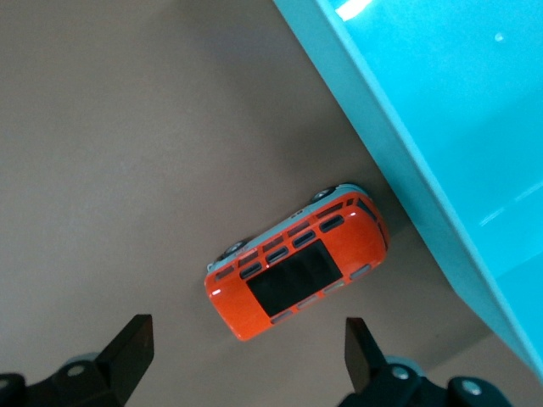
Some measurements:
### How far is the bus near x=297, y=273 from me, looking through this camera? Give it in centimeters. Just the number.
19.0

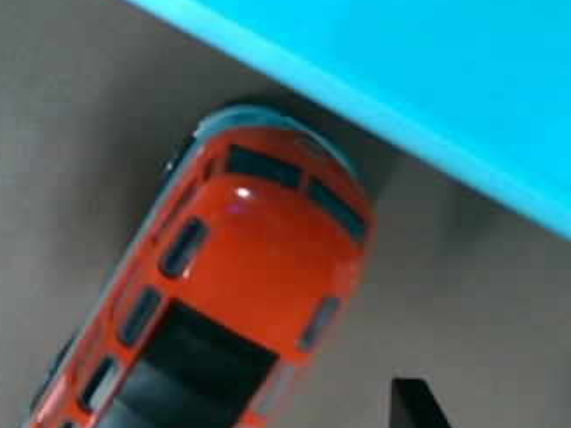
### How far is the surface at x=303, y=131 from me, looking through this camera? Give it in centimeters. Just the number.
17.7

